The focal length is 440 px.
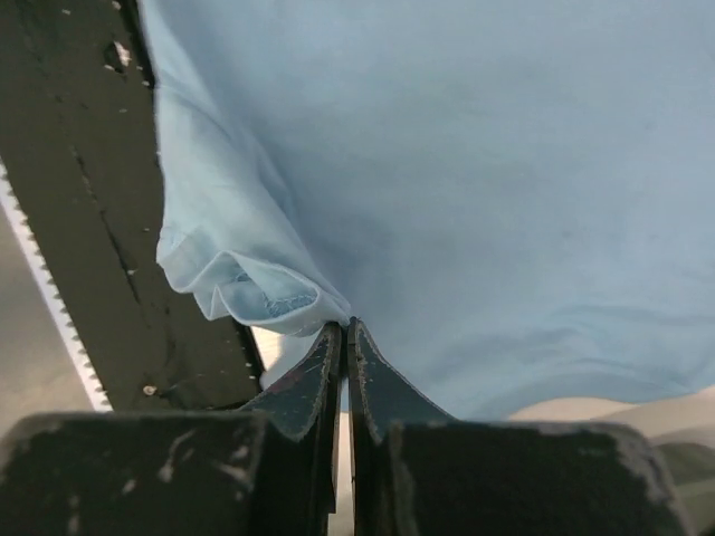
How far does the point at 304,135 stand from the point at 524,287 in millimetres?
178

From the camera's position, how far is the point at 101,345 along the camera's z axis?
31.9 centimetres

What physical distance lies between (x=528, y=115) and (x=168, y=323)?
0.926 ft

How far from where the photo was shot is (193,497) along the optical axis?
0.030 m

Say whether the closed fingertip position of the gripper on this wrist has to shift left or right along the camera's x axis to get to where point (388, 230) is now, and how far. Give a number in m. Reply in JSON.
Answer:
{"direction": "right", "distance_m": 0.024}

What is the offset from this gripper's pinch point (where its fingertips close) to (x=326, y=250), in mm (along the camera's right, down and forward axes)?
(-17, -34, 149)

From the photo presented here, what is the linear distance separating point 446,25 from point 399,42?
3.0cm

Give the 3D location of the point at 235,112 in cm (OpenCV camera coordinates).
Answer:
(-7.6, -9.9, 27.1)

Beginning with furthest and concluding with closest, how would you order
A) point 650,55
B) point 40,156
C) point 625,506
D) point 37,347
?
1. point 37,347
2. point 40,156
3. point 650,55
4. point 625,506

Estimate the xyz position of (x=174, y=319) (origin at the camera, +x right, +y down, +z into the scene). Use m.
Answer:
(-0.131, 0.035, 0.313)

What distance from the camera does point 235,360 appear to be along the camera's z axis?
1.044 feet

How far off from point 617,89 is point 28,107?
377 mm

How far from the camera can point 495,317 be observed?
300mm

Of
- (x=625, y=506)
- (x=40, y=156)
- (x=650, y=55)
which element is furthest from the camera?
(x=40, y=156)

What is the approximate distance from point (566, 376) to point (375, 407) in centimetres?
26.9

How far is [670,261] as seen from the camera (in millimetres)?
287

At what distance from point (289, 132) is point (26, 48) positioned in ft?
0.577

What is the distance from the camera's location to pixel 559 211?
0.937ft

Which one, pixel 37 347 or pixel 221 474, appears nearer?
pixel 221 474

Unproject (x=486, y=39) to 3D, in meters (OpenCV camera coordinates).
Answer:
(0.079, -0.141, 0.264)

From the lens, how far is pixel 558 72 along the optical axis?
0.267 meters

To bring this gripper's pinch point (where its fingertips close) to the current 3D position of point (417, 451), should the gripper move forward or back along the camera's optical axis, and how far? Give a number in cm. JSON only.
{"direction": "back", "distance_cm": 11.7}

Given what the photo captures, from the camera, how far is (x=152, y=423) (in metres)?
0.034

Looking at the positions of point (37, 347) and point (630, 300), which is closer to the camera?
point (630, 300)

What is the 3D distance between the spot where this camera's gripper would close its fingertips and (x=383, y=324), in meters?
0.159

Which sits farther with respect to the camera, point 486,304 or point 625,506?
point 486,304

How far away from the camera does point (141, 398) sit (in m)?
0.327
